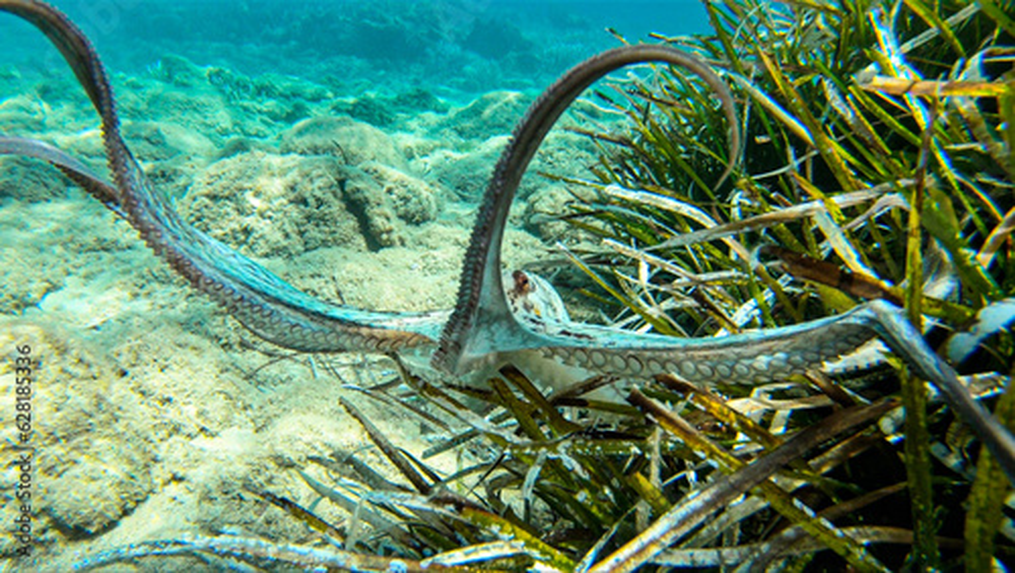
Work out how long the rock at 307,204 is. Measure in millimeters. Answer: I'd say 600 millimeters.
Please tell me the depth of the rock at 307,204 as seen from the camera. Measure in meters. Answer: Around 1.249 meters.
